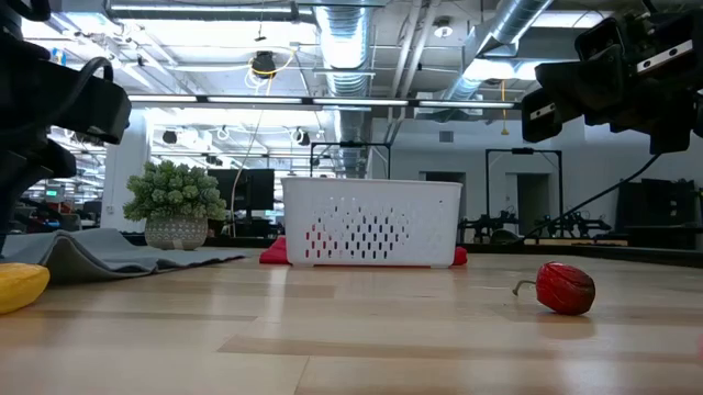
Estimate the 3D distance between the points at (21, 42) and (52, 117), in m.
0.051
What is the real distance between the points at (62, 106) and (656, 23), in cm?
52.0
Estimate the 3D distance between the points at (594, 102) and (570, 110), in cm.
2.4
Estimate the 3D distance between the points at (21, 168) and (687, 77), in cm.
50.5
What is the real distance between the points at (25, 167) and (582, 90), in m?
0.458
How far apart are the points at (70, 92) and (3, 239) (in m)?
0.102
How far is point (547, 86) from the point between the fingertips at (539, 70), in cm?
1.8
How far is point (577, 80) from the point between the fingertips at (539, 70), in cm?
3.5
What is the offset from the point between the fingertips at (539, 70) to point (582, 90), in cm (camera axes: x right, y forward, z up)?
3.9, -0.5, -2.1
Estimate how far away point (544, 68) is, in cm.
34.4
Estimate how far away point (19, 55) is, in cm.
21.7
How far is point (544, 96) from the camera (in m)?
0.447
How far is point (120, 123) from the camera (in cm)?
25.3
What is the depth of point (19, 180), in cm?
23.2
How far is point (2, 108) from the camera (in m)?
0.205
